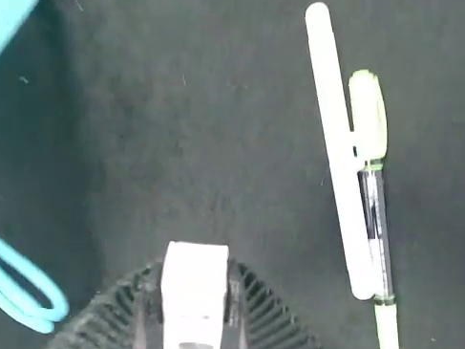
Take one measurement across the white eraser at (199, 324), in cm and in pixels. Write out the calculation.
Real size ≈ 1.7 cm
Endpoints: (163, 323), (223, 325)
Apparent size = √((223 − 163)² + (325 − 323)²) = 60 px
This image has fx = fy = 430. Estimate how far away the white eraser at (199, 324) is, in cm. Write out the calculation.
Depth = focal length × real size ÷ apparent size = 430 × 1.7 ÷ 60 = 12.2 cm
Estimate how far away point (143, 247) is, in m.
0.224
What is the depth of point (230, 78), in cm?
21.7
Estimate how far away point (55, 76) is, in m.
0.218
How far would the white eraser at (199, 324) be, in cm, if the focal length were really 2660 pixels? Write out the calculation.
Depth = focal length × real size ÷ apparent size = 2660 × 1.7 ÷ 60 = 75.4 cm
